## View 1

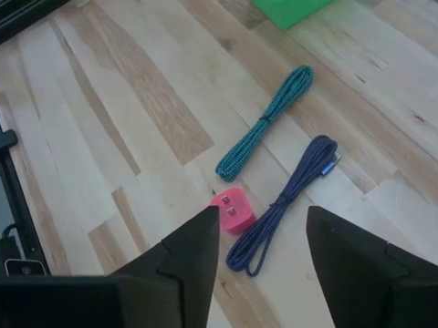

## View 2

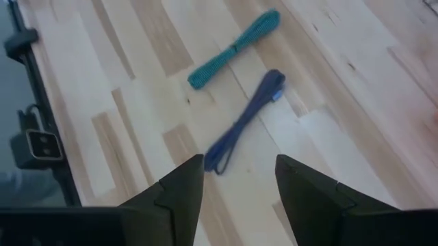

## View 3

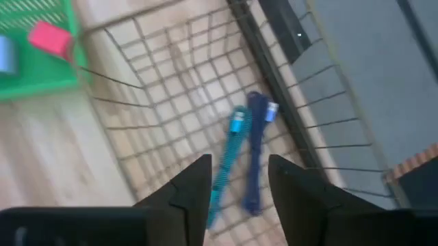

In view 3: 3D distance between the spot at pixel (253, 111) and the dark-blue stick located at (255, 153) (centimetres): 6.0
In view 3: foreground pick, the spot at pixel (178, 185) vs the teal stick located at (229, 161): spot at pixel (178, 185)
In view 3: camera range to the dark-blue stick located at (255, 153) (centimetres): 31.4
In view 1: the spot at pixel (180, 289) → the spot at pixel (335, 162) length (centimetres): 27.7
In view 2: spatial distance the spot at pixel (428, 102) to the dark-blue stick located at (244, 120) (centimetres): 23.7
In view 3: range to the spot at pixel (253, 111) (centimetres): 31.6
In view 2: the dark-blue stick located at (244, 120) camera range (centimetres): 30.0
